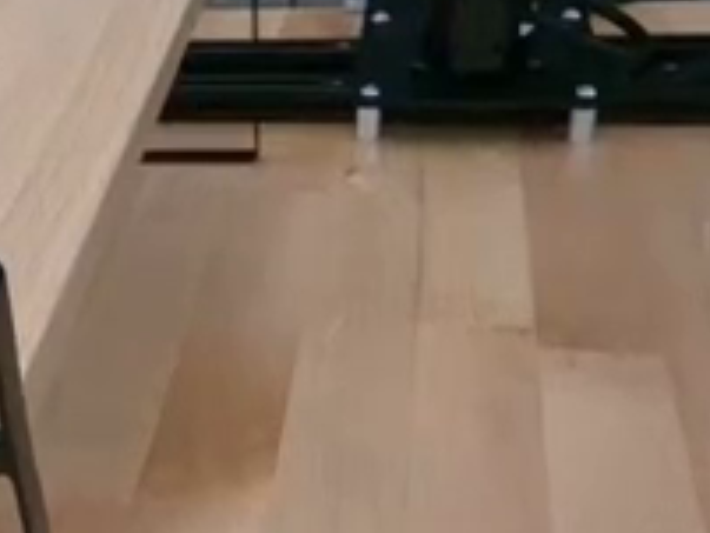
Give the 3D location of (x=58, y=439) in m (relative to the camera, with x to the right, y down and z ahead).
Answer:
(-0.114, 0.066, 0.430)

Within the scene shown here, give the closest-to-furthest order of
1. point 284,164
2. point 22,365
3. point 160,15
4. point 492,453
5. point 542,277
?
point 22,365 < point 160,15 < point 492,453 < point 542,277 < point 284,164

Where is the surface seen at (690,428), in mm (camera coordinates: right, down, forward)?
(119, 61, 454)

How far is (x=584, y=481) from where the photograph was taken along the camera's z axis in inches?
16.74

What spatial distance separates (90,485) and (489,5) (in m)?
0.344

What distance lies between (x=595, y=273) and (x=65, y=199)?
0.315 metres

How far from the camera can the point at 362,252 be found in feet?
1.825

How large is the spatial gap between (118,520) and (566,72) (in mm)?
375

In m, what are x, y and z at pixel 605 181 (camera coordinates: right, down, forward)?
(0.117, -0.039, 0.616)

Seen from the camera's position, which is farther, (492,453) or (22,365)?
(492,453)

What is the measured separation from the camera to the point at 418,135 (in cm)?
65.9

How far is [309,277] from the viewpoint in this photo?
537 mm

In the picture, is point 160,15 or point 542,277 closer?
point 160,15

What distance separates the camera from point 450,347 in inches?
19.43

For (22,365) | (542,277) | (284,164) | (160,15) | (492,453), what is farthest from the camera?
(284,164)

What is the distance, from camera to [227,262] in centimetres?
54.5

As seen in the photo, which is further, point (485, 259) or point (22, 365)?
point (485, 259)

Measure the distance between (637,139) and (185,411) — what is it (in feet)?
1.038

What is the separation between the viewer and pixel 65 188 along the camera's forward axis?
0.286 meters

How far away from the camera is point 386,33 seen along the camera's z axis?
0.700 meters

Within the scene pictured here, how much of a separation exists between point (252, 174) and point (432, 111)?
10.0 centimetres

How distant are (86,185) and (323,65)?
1.348 ft

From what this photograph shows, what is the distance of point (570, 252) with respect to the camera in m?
0.559
